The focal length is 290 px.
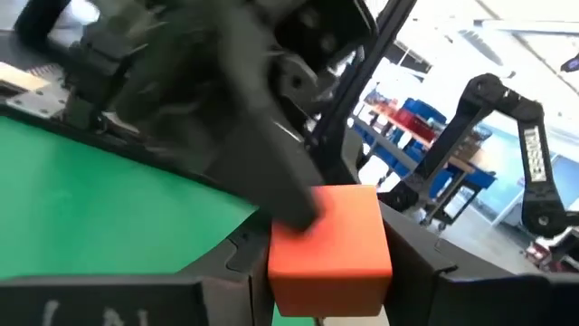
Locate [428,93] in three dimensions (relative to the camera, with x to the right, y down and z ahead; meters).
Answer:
(2.048, -1.085, 4.375)

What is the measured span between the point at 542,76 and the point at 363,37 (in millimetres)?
5172

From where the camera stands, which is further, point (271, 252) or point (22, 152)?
point (22, 152)

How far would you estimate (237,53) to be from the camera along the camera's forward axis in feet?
0.319

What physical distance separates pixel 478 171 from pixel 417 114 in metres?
0.976

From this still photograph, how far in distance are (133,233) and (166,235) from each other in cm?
3.9

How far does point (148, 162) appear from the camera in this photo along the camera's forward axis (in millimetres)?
475

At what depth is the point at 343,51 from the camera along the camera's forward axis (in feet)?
0.565

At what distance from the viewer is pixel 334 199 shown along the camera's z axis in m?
0.085

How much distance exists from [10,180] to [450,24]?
5.099 m

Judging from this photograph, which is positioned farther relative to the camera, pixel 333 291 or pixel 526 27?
pixel 526 27

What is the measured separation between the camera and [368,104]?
4.424 m

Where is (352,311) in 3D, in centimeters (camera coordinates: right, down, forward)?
(1.7, 4.1, 8.3)

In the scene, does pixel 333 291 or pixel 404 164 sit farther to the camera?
pixel 404 164

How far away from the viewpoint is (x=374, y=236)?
7.6 cm

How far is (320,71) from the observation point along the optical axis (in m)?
0.176

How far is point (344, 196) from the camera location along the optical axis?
0.280ft

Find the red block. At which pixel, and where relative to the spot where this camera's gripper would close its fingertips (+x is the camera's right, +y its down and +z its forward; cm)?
(329, 237), offset (0.0, 0.0, -3.3)
